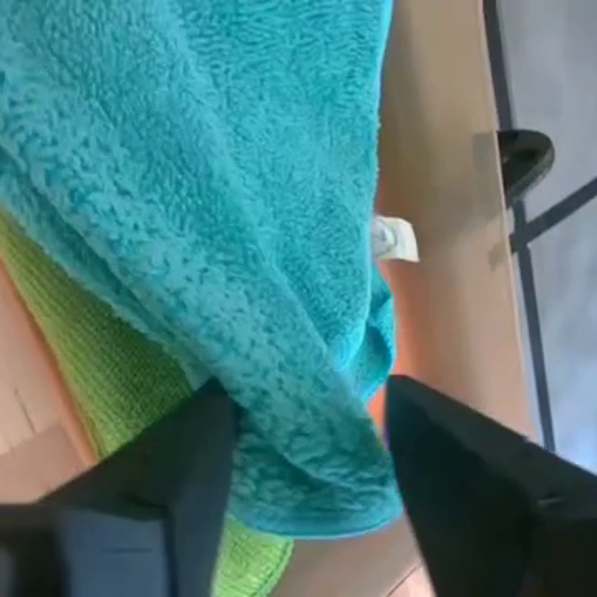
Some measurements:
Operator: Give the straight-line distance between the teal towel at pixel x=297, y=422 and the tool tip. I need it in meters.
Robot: 0.015 m
